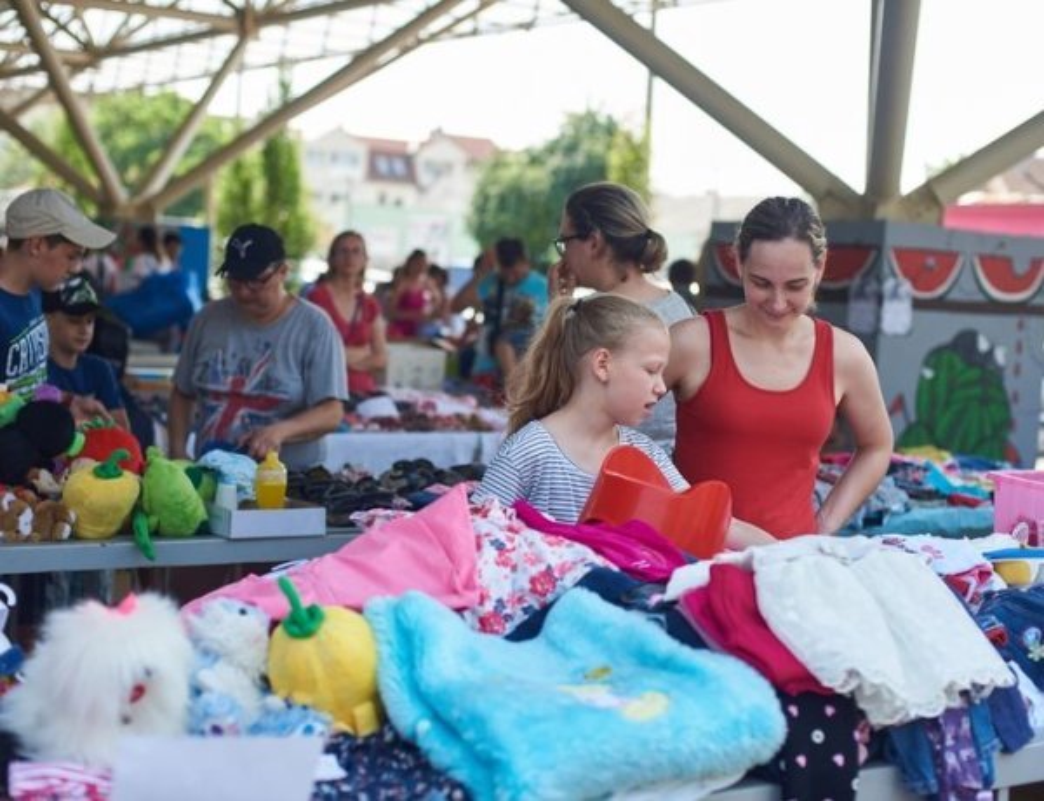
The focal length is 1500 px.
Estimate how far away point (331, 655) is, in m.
2.20
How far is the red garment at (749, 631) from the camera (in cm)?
234.8
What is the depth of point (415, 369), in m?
9.05
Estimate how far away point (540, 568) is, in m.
2.60
